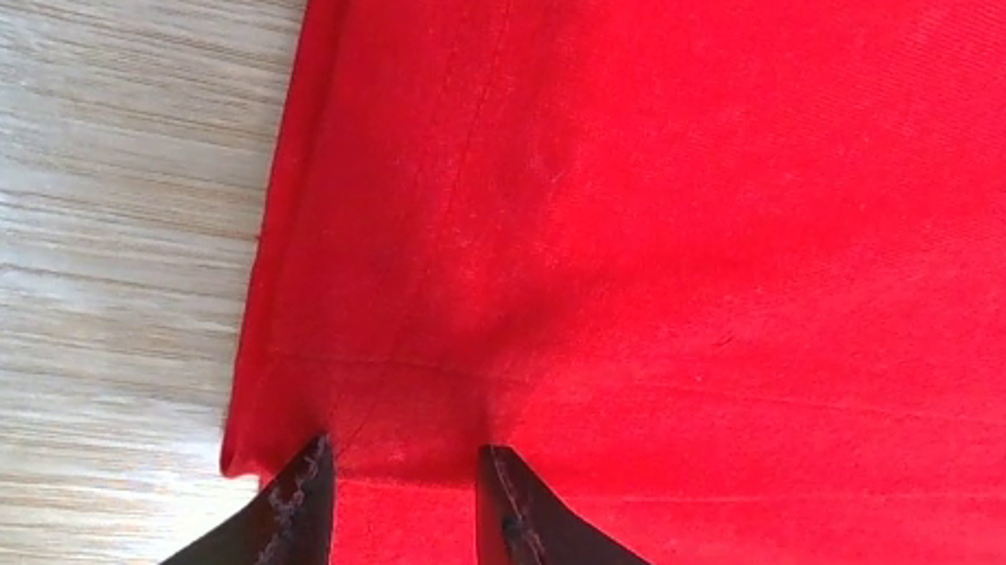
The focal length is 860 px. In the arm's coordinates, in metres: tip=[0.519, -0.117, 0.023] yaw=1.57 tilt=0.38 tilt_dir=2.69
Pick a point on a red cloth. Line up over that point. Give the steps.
Red cloth: pixel (700, 185)
Where the gripper would land: (402, 439)
Offset right in the picture ≈ 0.049 m
Offset up in the picture ≈ 0.045 m
Picture right, in the arm's axes = (cos(yaw), sin(yaw)) = (cos(1.57), sin(1.57)) = (0.001, 1.000)
Picture up, in the arm's axes = (-sin(yaw), cos(yaw)) = (-1.000, 0.001)
Move = offset right × picture right + offset up × picture up = 0.049 × (0.001, 1.000) + 0.045 × (-1.000, 0.001) = (-0.045, 0.049) m
Target = tip + move = (0.519, -0.117) + (-0.045, 0.049) = (0.474, -0.068) m
Length of the move = √((-0.045)² + 0.049²) = 0.067 m
Lined up before the move (within 0.02 m)? 0.067 ≥ 0.02, so no
